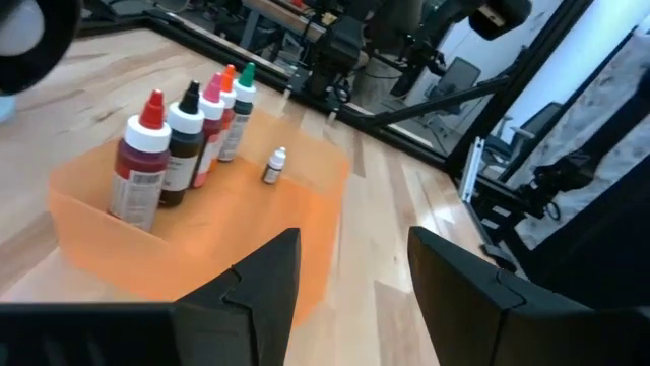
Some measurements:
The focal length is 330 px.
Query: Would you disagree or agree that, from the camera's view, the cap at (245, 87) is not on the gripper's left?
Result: Disagree
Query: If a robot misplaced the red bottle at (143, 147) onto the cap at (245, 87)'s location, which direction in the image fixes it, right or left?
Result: Left
